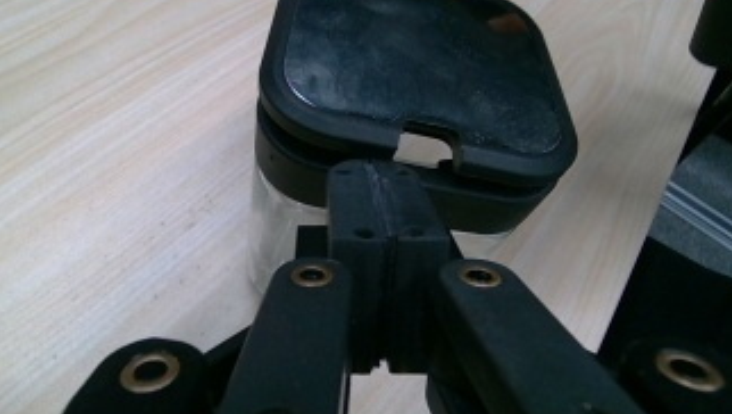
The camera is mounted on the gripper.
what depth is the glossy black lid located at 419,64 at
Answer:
12.6 cm
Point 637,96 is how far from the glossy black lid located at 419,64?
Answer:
22.0 cm
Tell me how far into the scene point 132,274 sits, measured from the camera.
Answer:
16.6 cm
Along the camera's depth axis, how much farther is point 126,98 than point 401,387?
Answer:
3.9 cm
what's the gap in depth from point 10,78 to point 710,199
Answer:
97.9 cm
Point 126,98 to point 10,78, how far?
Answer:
4.9 cm
